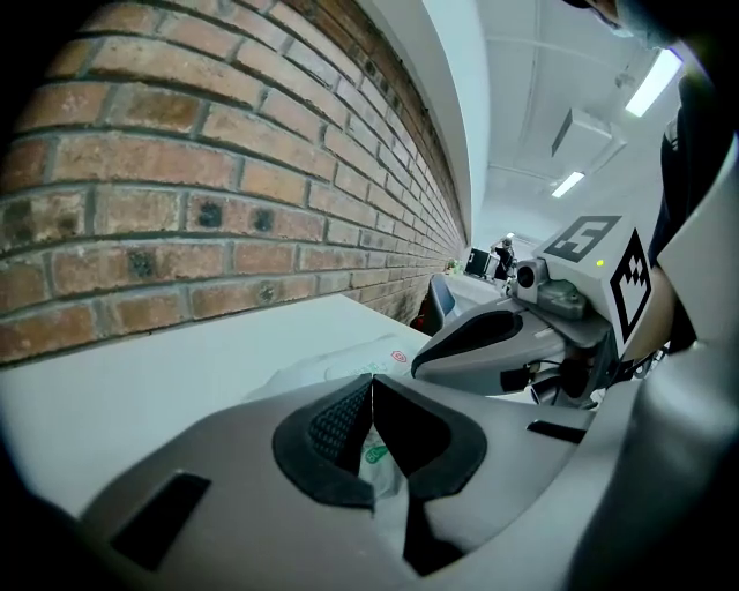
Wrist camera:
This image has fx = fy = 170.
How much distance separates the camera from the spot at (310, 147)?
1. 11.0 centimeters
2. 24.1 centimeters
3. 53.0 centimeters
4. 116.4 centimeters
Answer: 2.
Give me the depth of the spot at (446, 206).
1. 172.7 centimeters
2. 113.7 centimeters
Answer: 2.
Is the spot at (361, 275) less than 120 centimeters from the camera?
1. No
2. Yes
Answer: 2.
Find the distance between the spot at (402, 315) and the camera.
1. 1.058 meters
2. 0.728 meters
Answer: 1.
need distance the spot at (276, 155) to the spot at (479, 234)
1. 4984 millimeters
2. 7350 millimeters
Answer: 1.
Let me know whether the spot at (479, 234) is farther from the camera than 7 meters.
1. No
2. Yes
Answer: 1.
